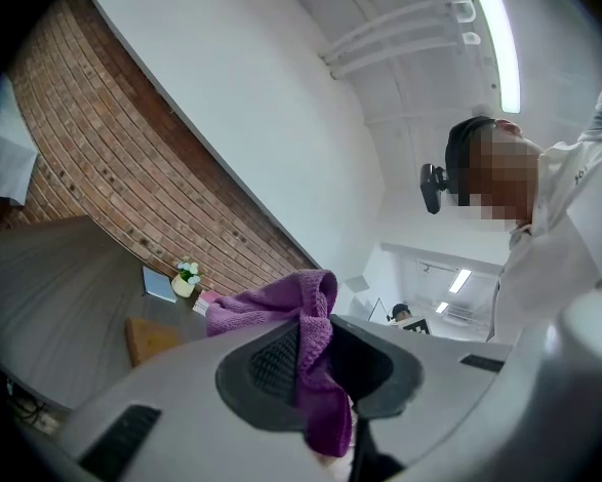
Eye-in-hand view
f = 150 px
- What's the distance from my viewpoint to the spot at pixel (322, 196)? Report lengths in cm.
- 123.0 cm
- I want to know how far the spot at pixel (400, 252) is from the camera. Report lengths in cm.
- 162.3 cm
- For the log: distance between the spot at pixel (171, 276) and the spot at pixel (262, 234)? Report lengths in cm.
- 62.5 cm
- From where this photo was taken, how far away is the spot at pixel (254, 281)? Report lengths in cm.
- 110.9 cm
- Distance of the spot at pixel (262, 234) from the lens? Report lengths in cm.
- 108.6 cm
- Say which is nearer to the lens: the spot at pixel (404, 196) or the spot at pixel (218, 193).
- the spot at pixel (218, 193)
- distance from camera to the spot at pixel (171, 276)? Report lengths in cm.
- 73.1 cm
